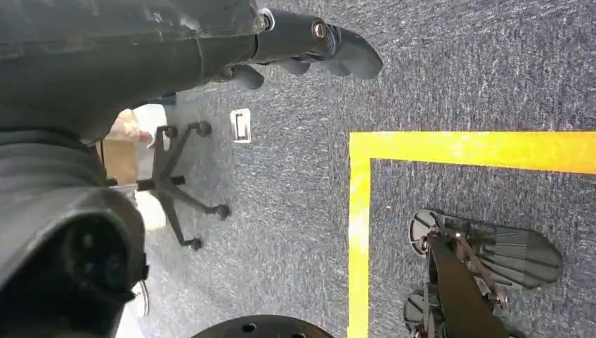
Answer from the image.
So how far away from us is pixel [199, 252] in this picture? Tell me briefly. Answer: The distance between the lens and pixel [199, 252] is 48.3 inches.
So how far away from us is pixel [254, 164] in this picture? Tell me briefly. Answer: The distance between the lens and pixel [254, 164] is 35.1 inches.
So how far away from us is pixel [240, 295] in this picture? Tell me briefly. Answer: The distance between the lens and pixel [240, 295] is 41.6 inches.
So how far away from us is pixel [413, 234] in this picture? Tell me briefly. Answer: The distance between the lens and pixel [413, 234] is 22.3 inches.
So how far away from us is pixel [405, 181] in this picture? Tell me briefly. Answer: The distance between the lens and pixel [405, 181] is 22.6 inches.
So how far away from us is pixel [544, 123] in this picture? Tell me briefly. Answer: The distance between the lens and pixel [544, 123] is 16.6 inches.
